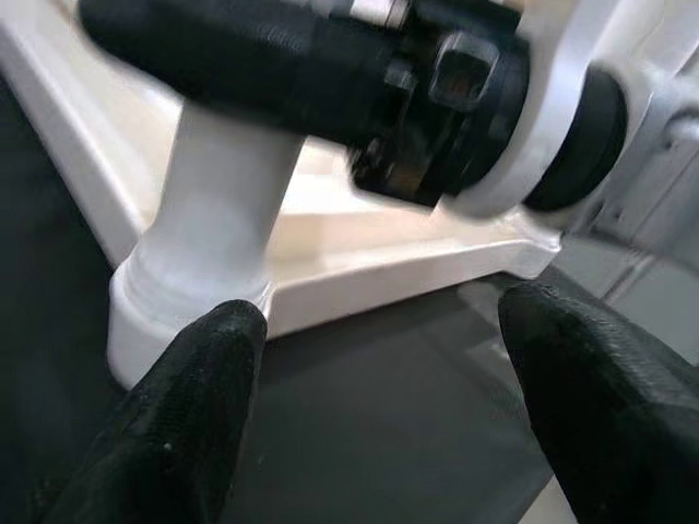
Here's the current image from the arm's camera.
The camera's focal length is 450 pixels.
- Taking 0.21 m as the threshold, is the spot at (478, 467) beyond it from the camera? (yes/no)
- yes
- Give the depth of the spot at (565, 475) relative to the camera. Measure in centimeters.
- 7.4 cm
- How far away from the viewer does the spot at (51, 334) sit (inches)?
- 8.0 in
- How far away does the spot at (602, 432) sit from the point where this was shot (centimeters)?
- 6.4 cm
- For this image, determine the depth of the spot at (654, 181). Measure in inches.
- 5.0 in
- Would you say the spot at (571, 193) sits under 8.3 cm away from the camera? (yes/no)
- no
